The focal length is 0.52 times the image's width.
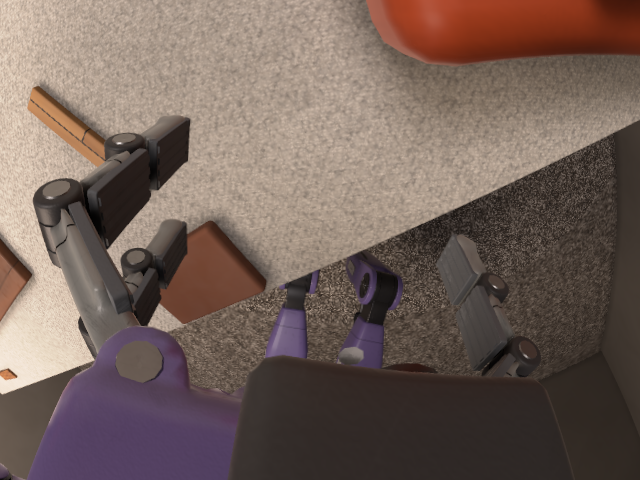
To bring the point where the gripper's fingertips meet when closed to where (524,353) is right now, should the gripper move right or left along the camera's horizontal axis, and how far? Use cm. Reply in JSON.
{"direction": "right", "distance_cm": 7.2}

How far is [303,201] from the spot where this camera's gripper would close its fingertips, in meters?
0.193

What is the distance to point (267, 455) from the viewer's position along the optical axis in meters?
0.018

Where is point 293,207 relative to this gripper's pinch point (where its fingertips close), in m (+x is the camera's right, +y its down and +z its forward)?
(-0.028, -0.025, 0.195)

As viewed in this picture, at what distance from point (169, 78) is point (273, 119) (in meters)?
0.111

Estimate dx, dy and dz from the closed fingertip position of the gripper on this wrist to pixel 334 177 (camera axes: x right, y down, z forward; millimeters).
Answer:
(14, -53, 172)

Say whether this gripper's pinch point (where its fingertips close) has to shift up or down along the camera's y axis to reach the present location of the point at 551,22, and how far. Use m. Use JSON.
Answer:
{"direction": "up", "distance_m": 0.102}

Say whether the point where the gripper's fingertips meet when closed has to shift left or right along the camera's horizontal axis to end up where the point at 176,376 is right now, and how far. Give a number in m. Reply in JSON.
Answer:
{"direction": "left", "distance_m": 0.021}

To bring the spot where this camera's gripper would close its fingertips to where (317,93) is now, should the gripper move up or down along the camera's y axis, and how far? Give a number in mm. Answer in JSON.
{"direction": "up", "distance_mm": 122}

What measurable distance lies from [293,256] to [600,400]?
259.7 cm

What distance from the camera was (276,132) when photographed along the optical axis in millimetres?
301

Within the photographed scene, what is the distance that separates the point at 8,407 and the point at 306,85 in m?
3.048

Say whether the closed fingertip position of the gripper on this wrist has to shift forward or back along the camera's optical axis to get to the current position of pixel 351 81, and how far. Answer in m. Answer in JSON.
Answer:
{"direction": "forward", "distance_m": 0.115}

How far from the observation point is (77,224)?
0.062 meters

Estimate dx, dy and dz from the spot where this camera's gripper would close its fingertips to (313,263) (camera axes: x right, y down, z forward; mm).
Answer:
(-8, 37, 239)

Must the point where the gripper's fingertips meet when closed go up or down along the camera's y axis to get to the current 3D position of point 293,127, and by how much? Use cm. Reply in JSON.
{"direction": "up", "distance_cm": 9.6}

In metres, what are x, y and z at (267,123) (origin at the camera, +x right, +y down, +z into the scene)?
(-0.049, -0.109, 0.295)

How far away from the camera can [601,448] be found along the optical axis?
1.326 metres

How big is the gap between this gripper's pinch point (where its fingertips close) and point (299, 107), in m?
0.173

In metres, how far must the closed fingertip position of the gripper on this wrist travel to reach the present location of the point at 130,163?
0.089
